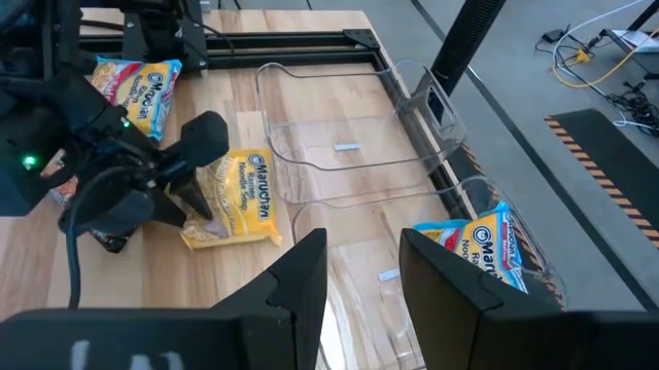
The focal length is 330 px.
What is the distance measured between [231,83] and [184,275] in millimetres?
330

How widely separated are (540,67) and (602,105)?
47.5cm

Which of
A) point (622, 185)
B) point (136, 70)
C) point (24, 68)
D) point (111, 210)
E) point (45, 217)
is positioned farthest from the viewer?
point (622, 185)

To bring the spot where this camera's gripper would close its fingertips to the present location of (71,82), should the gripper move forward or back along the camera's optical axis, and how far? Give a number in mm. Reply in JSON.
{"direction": "forward", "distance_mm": 140}

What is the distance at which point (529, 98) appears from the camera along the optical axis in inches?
82.67

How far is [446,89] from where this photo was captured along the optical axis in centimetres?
156.7

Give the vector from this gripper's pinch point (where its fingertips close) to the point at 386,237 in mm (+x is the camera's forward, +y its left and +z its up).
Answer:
(343, -54, -53)

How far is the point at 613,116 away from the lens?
84.24 inches

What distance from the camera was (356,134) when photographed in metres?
0.550

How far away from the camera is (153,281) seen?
365 mm

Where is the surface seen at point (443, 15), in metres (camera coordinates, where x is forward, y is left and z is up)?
(2.452, -0.771, 1.264)

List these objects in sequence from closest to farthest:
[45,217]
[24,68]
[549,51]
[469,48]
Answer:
[24,68], [45,217], [469,48], [549,51]

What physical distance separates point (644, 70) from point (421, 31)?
5.343 ft

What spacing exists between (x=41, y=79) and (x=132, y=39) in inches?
14.06

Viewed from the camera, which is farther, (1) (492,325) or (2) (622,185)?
(2) (622,185)

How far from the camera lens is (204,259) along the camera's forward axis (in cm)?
39.0

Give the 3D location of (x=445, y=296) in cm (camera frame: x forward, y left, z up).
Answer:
(7.3, -2.3, -2.4)

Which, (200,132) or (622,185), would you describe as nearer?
(200,132)

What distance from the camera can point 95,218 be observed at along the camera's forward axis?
10.60 inches

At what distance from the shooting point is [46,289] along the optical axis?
34.1cm

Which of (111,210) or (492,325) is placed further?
(111,210)

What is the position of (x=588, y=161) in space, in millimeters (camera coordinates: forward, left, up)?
(1831, -1386, 133)

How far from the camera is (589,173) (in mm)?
1803

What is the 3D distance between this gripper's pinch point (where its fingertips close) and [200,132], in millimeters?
277

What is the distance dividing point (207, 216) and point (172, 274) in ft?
0.246

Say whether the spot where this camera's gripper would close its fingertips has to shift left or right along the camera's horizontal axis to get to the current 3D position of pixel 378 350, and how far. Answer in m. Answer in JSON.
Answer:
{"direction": "right", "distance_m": 0.033}

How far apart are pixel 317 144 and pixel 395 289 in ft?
0.805
